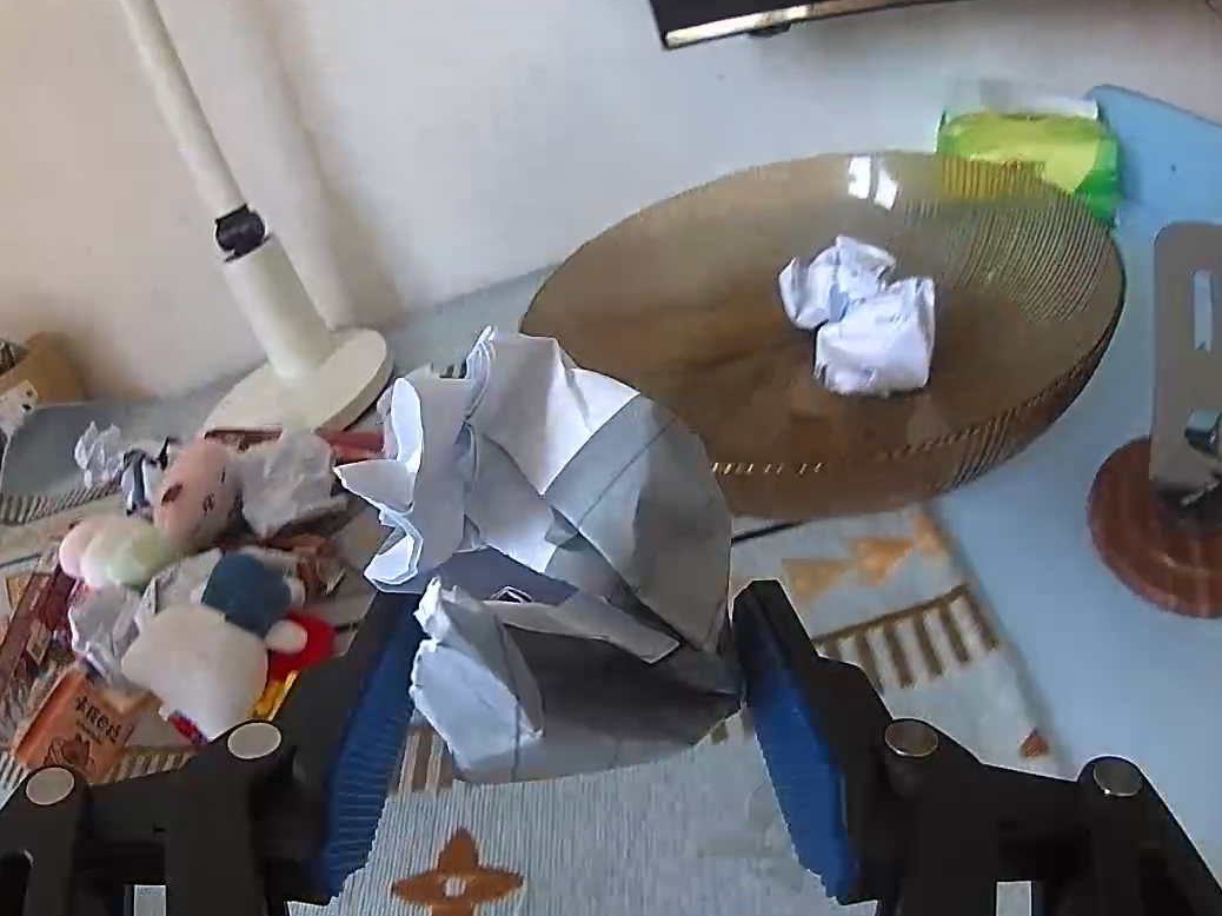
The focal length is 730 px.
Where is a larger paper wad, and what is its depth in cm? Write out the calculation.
Position in the image: (555, 520)
Endpoints: (422, 598), (719, 491)
Apparent span = sqrt((719 - 422)^2 + (598 - 491)^2) = 316 px
Real span: about 4.5 cm
Depth = focal length * real span / apparent span = 730 * 4.5 / 316 = 10.4 cm
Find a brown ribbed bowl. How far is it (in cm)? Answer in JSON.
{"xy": [666, 303], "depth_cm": 40.2}
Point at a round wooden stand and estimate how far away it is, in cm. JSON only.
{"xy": [1130, 520], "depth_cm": 21.1}
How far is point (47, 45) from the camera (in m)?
0.430
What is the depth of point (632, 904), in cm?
17.6
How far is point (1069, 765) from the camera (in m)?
0.159
